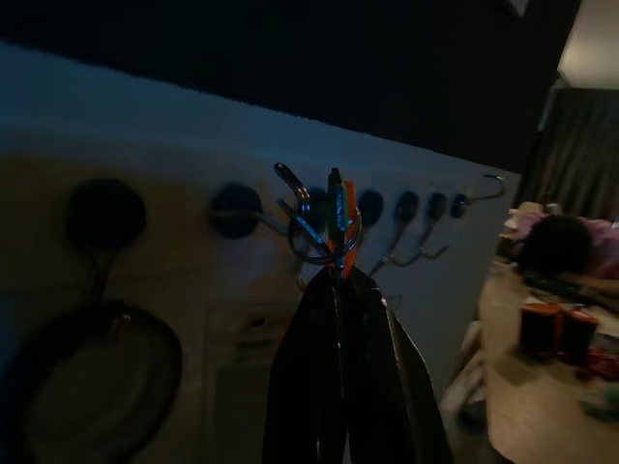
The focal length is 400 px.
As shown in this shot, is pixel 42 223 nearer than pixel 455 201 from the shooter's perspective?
Yes

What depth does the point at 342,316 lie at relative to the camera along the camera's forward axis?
0.286 ft

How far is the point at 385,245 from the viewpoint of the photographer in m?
0.220

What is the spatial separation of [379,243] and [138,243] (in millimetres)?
136

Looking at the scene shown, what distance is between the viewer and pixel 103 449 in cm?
11.2

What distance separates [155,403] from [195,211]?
0.062 metres

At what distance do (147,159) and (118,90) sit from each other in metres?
0.018

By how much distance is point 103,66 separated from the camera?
0.300ft

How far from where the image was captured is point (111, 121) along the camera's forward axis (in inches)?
3.77

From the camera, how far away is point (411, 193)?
22.0 cm

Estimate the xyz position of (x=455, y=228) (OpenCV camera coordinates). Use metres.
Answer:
(0.104, -0.002, 0.289)

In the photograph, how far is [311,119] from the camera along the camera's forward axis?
14.3 centimetres

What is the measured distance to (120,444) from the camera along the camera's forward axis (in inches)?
4.62

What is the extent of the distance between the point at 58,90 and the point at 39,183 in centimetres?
2.1

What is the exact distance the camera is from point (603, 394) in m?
0.669

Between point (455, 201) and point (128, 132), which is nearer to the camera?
point (128, 132)

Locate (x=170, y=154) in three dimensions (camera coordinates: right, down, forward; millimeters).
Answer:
(-39, -21, 108)

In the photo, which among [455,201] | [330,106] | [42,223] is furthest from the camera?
[455,201]

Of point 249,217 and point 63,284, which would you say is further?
point 249,217

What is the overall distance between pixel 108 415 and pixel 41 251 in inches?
2.02

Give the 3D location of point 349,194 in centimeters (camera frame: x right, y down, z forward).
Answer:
(1.0, -1.0, 10.6)

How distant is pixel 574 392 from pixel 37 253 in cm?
80.2

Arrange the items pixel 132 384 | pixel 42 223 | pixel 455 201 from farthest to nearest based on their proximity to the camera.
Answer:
pixel 455 201 > pixel 132 384 > pixel 42 223
